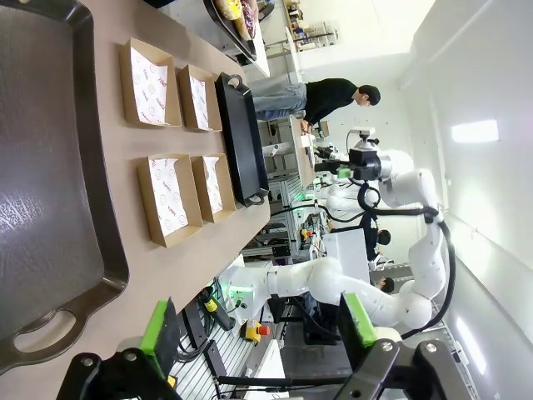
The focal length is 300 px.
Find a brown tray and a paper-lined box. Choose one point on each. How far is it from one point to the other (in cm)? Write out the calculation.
Brown tray: at (62, 252), depth ≈ 27.8 cm
Paper-lined box: at (169, 195), depth ≈ 51.7 cm
Gap in the image plane ≈ 8.8 cm
Depth gap = 51.7 − 27.8 = 23.9 cm
Distance = √(gap in the image plane² + depth gap²) = √(8.8² + 23.9²) = 25.5 cm
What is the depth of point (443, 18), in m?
2.397
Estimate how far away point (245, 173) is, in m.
0.894
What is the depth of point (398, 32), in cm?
357.7
